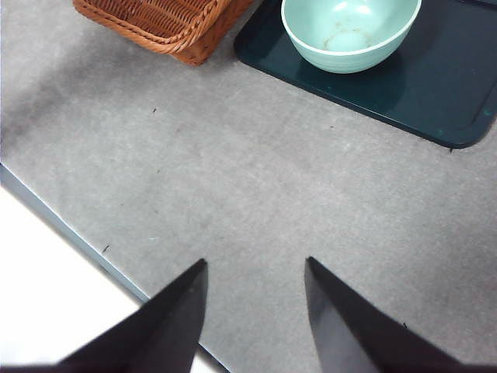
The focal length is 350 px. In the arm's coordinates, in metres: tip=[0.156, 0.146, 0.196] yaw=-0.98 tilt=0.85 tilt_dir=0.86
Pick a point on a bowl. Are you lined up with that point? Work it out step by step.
Bowl: pixel (349, 32)
Spot straight below the gripper: (318, 315)
Error right in the image ≈ 0.053 m
Error up in the image ≈ 0.274 m
Image right, in the arm's axes = (cos(yaw), sin(yaw)) = (cos(-0.98), sin(-0.98)) = (0.557, -0.830)
Image up, in the arm's axes = (-sin(yaw), cos(yaw)) = (0.830, 0.557)
Move = error right × image right + error up × image up = 0.053 × (0.557, -0.830) + 0.274 × (0.830, 0.557) = (0.257, 0.109) m
Goal = tip + move = (0.156, 0.146) + (0.257, 0.109) = (0.413, 0.255) m
Length of the move = √(0.257² + 0.109²) = 0.279 m
Lined up (within 0.02 m)? 0.279 ≥ 0.02, so no
